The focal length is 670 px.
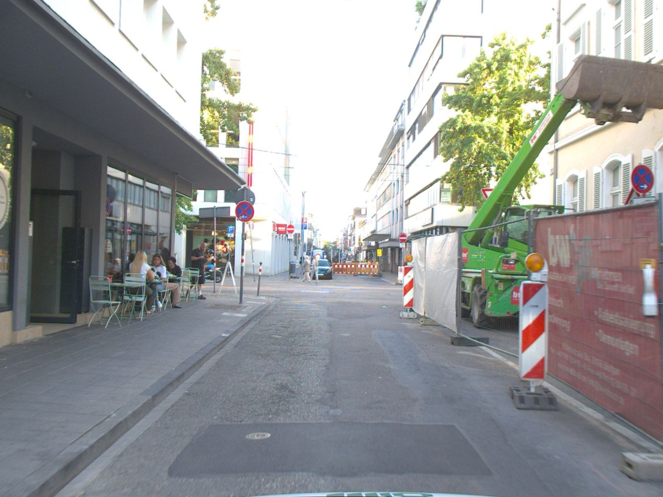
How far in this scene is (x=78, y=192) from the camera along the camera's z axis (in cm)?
1310

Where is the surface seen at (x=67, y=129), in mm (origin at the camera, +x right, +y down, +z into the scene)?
(-4460, -1918, 11387)

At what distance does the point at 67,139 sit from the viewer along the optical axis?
1139 centimetres

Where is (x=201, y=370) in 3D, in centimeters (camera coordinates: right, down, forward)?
(-178, 160, 923)

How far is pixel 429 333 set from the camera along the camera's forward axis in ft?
44.8

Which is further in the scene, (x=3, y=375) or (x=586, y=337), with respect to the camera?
(x=3, y=375)

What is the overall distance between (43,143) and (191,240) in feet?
121

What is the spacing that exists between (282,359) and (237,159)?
35.5 m

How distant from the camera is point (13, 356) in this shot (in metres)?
8.89

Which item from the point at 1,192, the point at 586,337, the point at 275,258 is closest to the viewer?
the point at 586,337

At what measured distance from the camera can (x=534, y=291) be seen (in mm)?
7300

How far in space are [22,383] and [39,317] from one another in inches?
222

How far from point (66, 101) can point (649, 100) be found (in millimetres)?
10801

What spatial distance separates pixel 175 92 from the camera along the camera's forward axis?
64.1 feet

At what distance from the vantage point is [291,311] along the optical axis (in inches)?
740

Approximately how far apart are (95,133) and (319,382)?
286 inches

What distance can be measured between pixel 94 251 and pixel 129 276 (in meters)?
1.12

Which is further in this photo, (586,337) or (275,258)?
(275,258)

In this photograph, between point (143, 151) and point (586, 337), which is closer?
point (586, 337)

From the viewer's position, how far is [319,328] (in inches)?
558

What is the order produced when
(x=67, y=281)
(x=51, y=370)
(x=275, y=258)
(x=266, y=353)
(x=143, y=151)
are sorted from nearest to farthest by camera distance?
(x=51, y=370)
(x=266, y=353)
(x=67, y=281)
(x=143, y=151)
(x=275, y=258)

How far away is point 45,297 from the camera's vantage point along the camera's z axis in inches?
492

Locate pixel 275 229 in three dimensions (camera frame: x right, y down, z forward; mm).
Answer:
(-4235, -1365, 50744)
